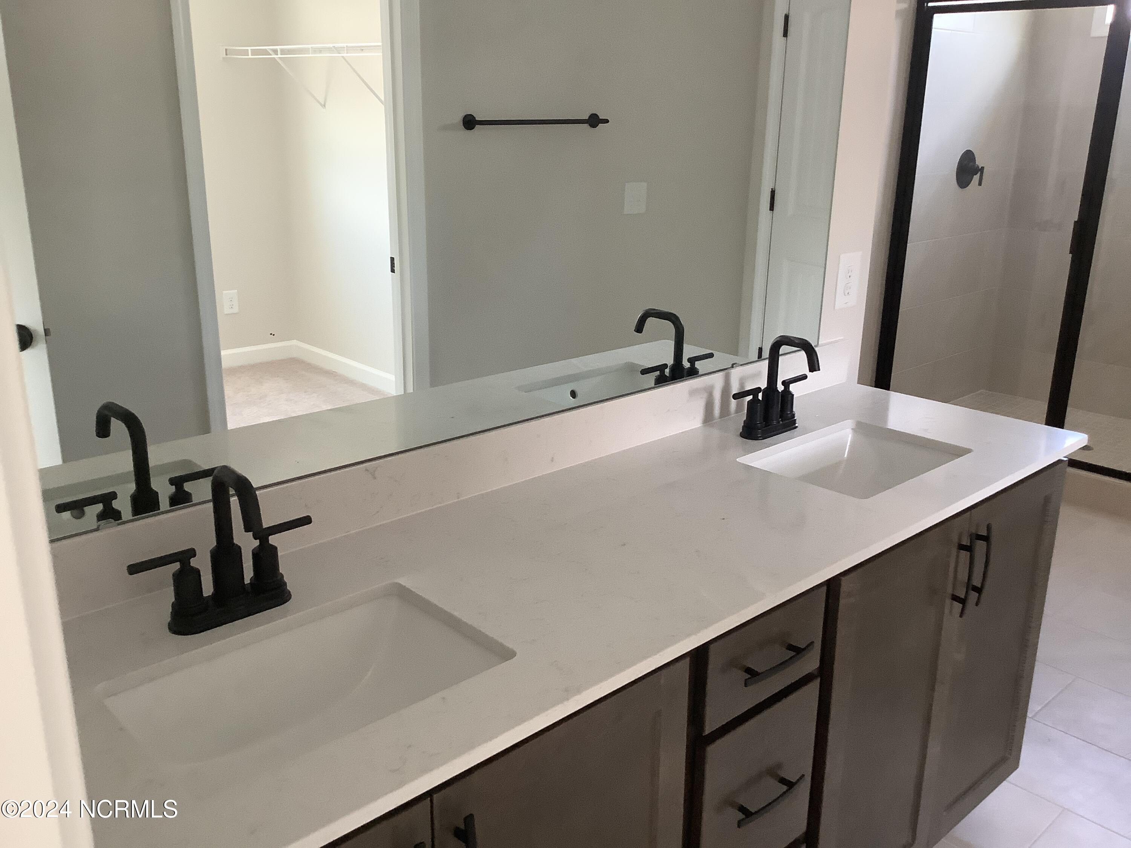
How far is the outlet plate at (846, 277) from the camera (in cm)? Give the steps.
Edges: (850, 252), (845, 307)
Actual size ≈ 12.7 cm
Size in pixels = sqrt((850 - 845)^2 + (307 - 252)^2) = 55 px
Focal length ≈ 1010 px
Depth = focal length * actual size / size in pixels = 1010 * 12.7 / 55 = 233.2 cm
